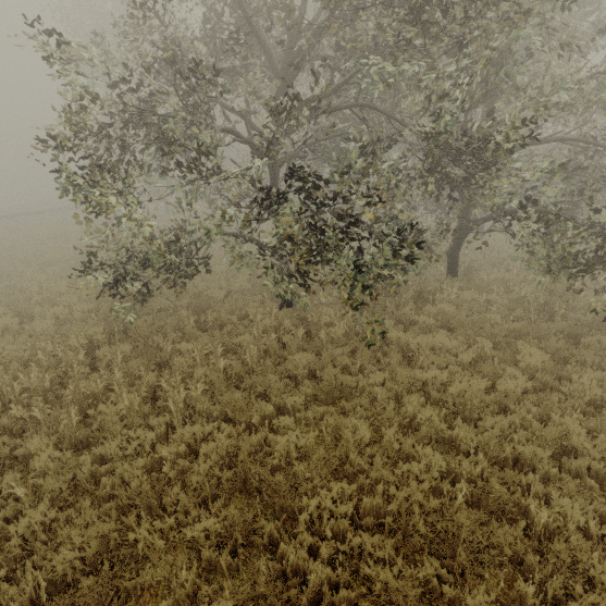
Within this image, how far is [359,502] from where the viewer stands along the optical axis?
197 inches

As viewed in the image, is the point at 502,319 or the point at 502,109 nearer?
the point at 502,109

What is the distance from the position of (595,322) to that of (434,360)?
5.29 meters

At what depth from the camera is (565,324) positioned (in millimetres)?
9218

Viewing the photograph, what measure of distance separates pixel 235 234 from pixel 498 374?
736 centimetres

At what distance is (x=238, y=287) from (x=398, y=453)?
8238mm

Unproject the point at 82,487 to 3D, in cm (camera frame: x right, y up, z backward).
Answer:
(-330, -275, -519)

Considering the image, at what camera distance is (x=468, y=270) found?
44.9ft

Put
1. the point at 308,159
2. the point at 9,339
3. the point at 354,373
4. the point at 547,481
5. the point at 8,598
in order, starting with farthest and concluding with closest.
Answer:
the point at 308,159
the point at 9,339
the point at 354,373
the point at 547,481
the point at 8,598

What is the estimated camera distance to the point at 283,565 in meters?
4.24

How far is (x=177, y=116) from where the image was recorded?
732 cm

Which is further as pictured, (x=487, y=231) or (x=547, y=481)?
(x=487, y=231)

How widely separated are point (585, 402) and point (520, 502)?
302 centimetres

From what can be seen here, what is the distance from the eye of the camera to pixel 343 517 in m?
4.65

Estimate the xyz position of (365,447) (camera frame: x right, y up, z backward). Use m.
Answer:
(1.03, -2.41, -5.90)

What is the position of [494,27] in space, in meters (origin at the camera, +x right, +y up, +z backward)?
(2.93, 4.23, -5.30)

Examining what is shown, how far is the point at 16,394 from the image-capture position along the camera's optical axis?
6.74m

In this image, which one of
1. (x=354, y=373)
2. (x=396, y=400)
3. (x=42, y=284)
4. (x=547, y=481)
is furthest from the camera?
(x=42, y=284)

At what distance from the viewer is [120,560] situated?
4289mm

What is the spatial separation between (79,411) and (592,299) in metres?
11.0

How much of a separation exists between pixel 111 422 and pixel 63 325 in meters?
5.95

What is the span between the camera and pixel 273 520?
476 centimetres

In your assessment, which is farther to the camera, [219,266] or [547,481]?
[219,266]
